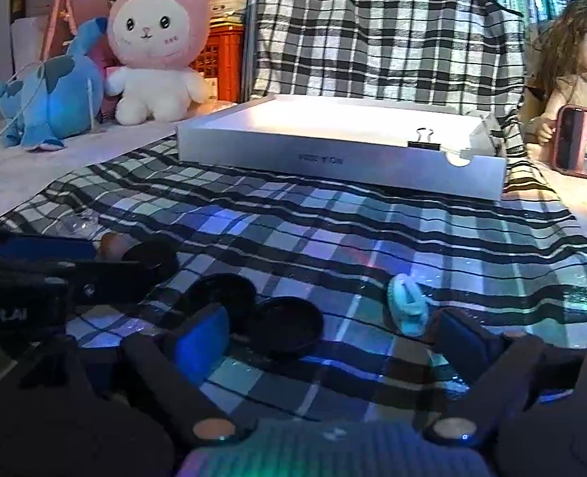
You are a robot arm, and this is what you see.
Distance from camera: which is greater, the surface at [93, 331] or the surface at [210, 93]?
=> surface at [210, 93]
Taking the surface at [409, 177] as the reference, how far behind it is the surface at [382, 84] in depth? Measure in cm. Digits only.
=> 21.7
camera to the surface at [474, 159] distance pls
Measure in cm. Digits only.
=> 28.8
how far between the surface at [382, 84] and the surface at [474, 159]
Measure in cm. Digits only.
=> 28.9
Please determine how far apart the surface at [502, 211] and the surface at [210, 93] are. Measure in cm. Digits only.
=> 54.6
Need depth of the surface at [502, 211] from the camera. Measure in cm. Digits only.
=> 29.7
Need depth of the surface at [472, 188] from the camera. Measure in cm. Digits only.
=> 29.9
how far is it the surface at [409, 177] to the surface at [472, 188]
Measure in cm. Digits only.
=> 5.1
